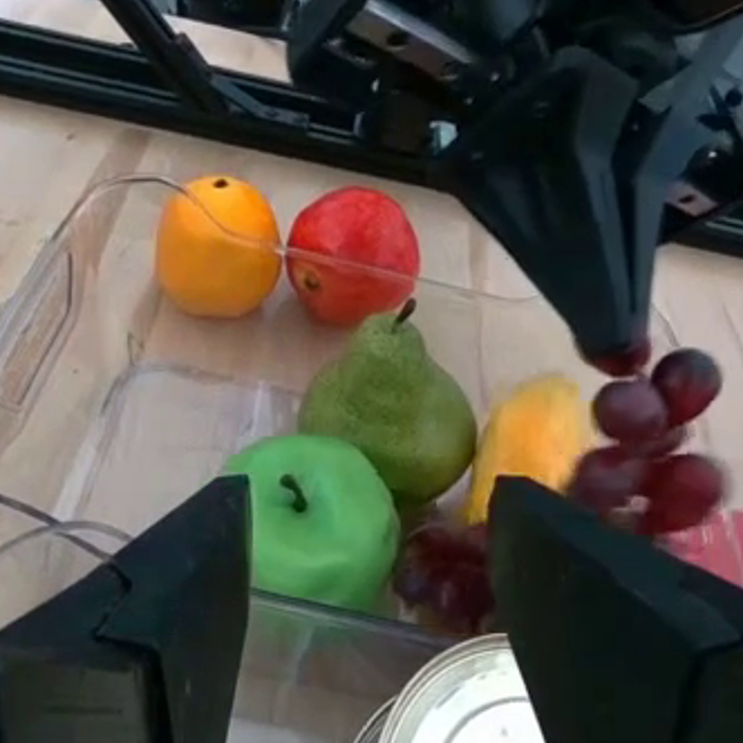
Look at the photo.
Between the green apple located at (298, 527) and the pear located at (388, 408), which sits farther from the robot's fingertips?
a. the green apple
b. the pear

b

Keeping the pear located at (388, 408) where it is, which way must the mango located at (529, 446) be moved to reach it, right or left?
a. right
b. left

b

